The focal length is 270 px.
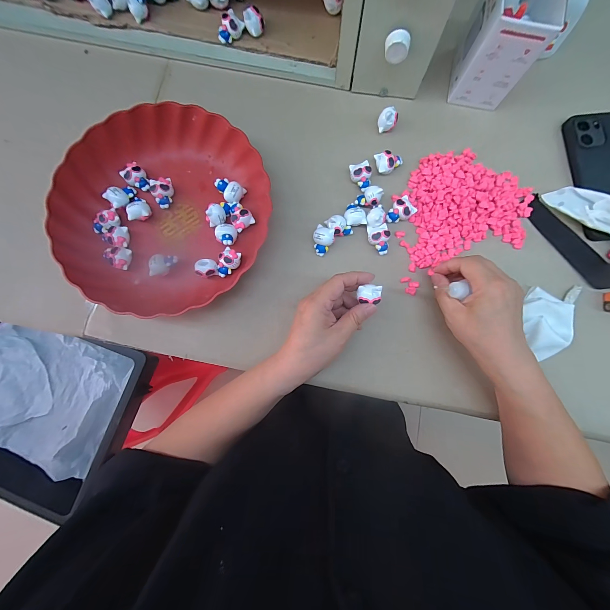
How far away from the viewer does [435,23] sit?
0.274m

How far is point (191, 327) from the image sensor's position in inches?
12.42

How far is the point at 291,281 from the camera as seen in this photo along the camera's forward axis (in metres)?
0.328

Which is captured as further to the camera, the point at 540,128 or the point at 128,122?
the point at 540,128

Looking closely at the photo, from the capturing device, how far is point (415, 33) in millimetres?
285

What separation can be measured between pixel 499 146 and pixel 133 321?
543mm

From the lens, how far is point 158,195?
1.090 feet

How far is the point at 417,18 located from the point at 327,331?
13.00 inches

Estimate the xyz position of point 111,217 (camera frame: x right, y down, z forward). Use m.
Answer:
(-0.236, -0.106, 0.329)

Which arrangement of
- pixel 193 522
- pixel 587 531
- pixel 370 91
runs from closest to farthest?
pixel 193 522 → pixel 587 531 → pixel 370 91

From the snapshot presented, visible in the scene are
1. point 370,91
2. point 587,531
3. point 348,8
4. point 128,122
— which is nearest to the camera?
point 587,531

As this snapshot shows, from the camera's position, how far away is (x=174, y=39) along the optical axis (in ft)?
1.201

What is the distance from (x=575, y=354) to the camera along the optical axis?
317 mm

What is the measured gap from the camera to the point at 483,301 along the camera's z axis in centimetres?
25.3

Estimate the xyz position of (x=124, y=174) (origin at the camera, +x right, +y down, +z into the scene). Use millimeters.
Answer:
(-225, -162, 334)

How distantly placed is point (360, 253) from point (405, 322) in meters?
0.100

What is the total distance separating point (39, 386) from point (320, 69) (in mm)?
825

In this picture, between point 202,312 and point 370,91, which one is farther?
point 370,91

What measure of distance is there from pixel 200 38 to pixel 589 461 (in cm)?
66.1

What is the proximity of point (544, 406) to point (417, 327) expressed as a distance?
0.132m

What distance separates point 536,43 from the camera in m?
0.276

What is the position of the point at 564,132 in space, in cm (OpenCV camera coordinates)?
(33.8, -22.5, 35.0)

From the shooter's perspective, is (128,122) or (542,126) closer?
(128,122)
